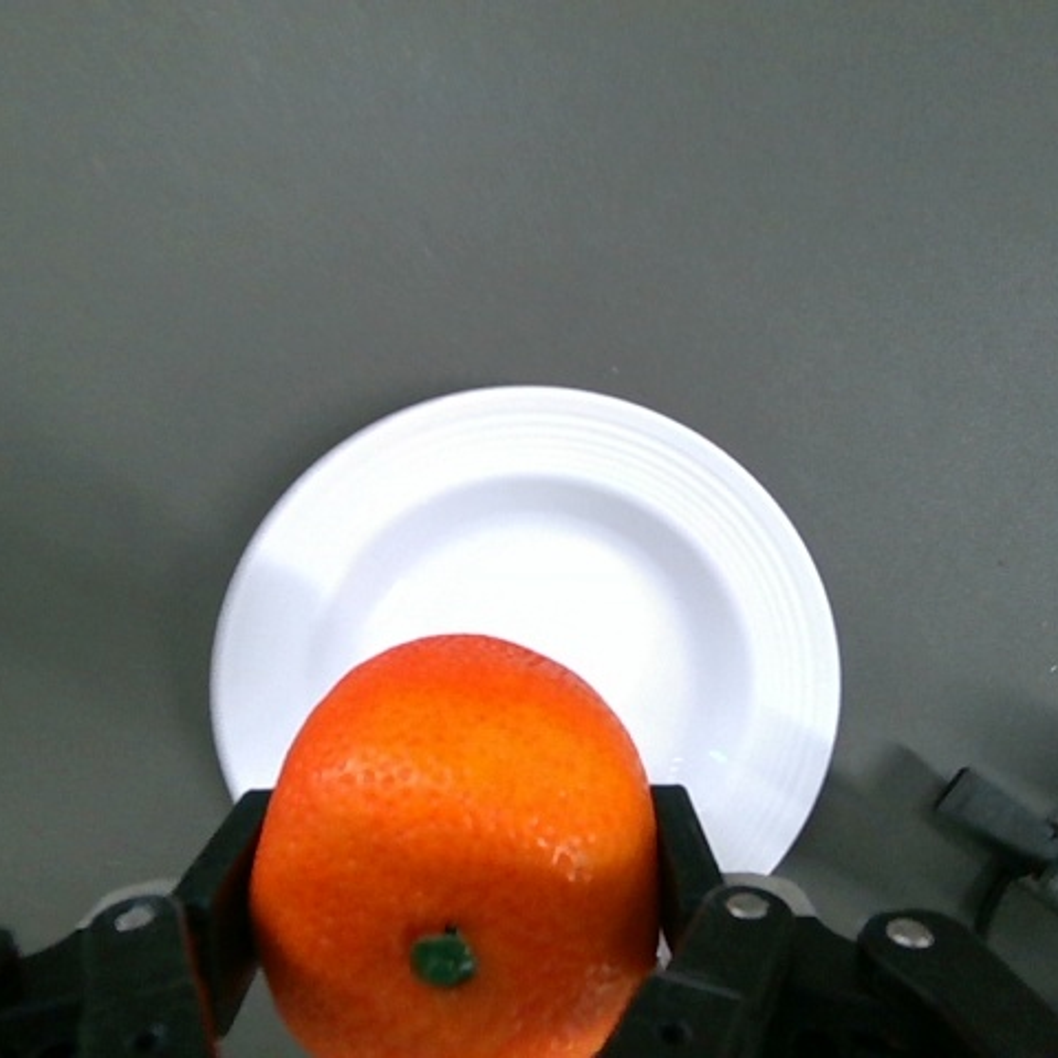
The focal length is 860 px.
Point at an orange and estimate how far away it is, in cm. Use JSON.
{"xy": [455, 876], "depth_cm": 11.7}
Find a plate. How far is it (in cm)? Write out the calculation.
Position in the image: (567, 523)
Edges: (239, 568), (836, 657)
Span in pixels = √((836 - 239)² + (657 - 568)²) = 604 px
True span ≈ 20.7 cm
Distance = focal length × true span / span in pixels = 860 × 20.7 / 604 = 29.5 cm
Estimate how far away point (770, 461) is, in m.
0.32
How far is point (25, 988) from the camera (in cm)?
10.5
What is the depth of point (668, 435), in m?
0.29
